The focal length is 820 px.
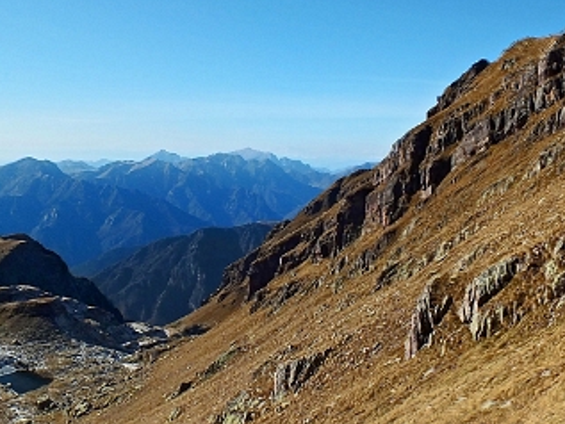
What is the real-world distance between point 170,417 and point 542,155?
41137mm

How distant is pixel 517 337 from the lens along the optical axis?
4168cm

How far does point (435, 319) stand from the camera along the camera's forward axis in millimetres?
49122

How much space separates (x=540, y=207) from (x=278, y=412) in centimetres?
2550

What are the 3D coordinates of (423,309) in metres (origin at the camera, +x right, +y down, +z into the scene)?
(6.94, 5.39, 50.00)

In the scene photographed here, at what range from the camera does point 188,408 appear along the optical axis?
64.4 meters

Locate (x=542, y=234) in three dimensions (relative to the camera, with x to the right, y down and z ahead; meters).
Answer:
(13.96, 1.18, 53.47)

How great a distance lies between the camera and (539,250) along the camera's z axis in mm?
48091

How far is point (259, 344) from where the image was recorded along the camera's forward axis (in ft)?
262

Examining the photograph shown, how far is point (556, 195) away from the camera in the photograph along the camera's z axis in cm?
6565

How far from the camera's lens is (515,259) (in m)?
48.3

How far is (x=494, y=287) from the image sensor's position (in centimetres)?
4721

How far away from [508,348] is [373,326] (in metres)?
17.4

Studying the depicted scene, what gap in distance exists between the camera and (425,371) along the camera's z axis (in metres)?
44.2

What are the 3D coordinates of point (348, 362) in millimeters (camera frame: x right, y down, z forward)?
(3050, 9016, 52495)
